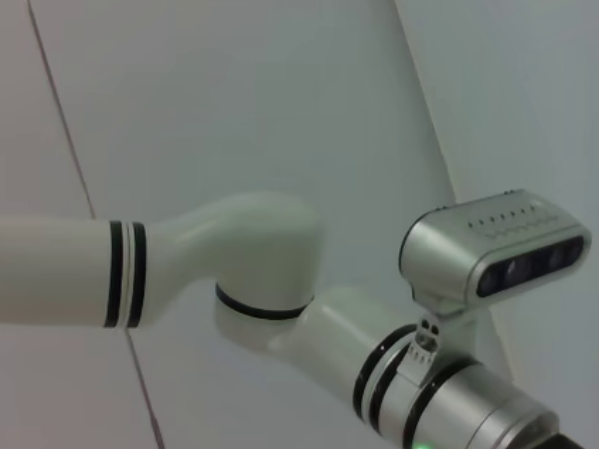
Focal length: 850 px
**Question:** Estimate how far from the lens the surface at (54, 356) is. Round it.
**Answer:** 78cm

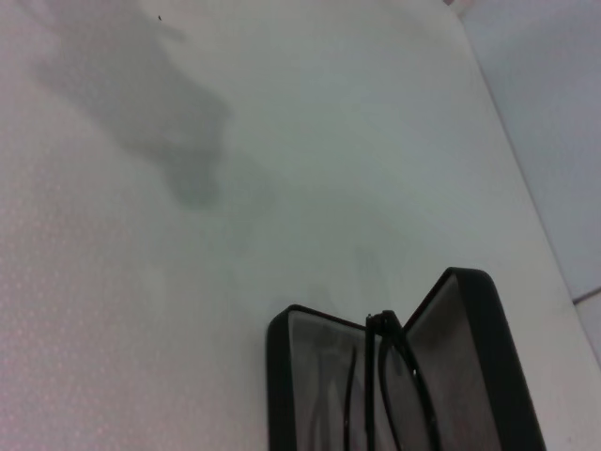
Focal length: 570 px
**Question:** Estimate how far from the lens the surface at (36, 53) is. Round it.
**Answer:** 25cm

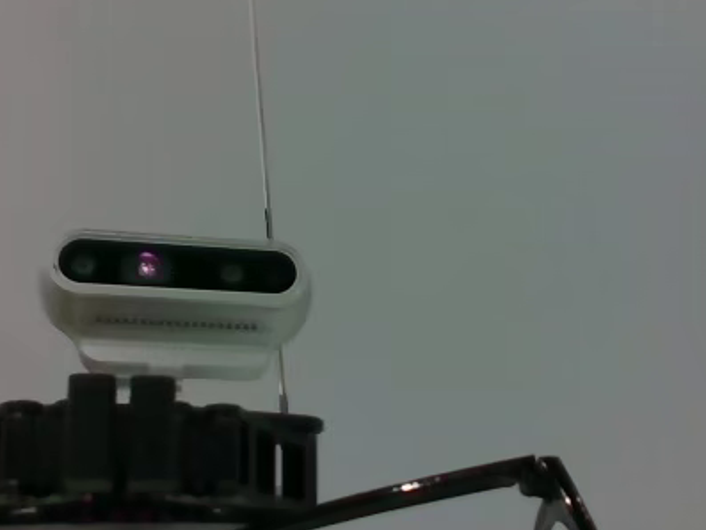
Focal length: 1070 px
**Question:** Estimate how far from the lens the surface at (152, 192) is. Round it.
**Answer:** 71cm

